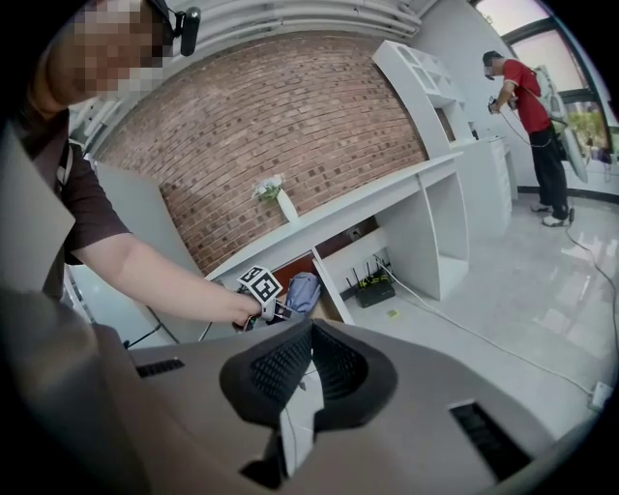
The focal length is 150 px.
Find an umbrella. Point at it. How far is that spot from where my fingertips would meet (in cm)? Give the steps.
Where the fingertips would meet: pixel (302, 317), depth ≈ 10.7 cm
Umbrella: pixel (302, 291), depth ≈ 40.4 cm
Forward = object depth - fingertip depth = 40.4 - 10.7 = 29.7 cm
Right of the fingertips ≈ -1.9 cm
Down from the fingertips ≈ 6.9 cm
Total distance = √(forward² + right² + down²) = √(29.7² + (-1.9)² + 6.9²) = 30.6 cm
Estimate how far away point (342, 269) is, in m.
0.979
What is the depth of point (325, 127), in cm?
88.2
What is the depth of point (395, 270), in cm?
103.1
